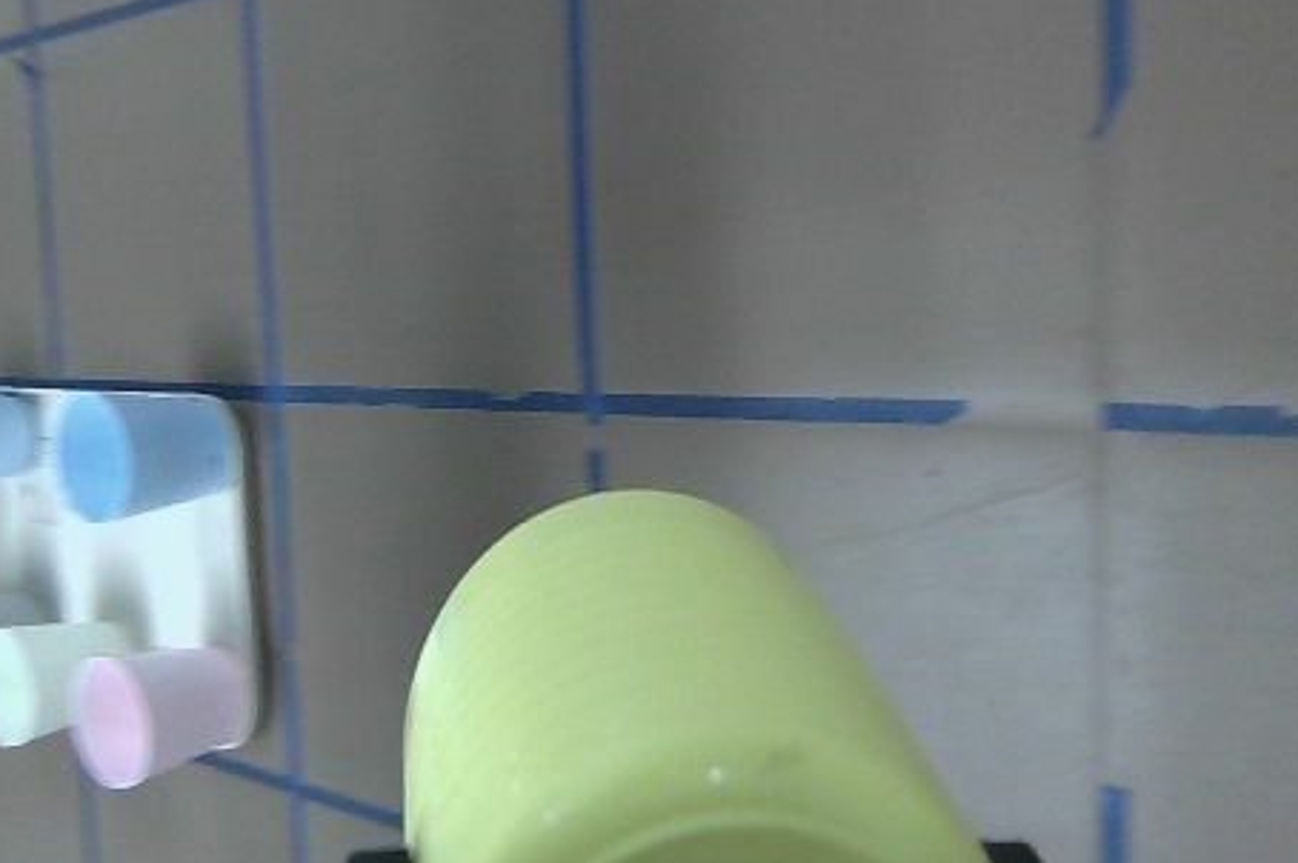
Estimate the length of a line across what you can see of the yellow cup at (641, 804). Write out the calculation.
True size: about 6.1 cm
Opposite edges: (407, 804), (950, 804)
Size in the image = 950 - 407 = 543 px
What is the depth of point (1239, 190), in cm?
46.4
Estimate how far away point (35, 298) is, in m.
0.965
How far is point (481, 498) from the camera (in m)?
0.704
